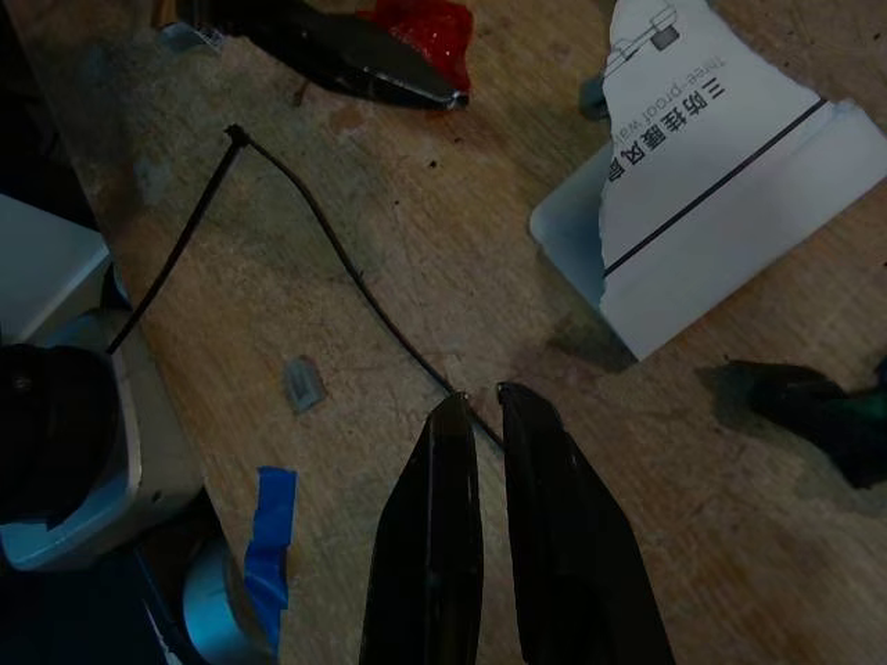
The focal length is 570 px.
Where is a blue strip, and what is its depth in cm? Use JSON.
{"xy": [275, 511], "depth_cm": 21.3}
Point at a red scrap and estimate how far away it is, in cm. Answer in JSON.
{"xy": [435, 27], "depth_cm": 22.4}
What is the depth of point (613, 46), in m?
0.166
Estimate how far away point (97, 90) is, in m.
0.318
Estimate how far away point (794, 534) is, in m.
0.145
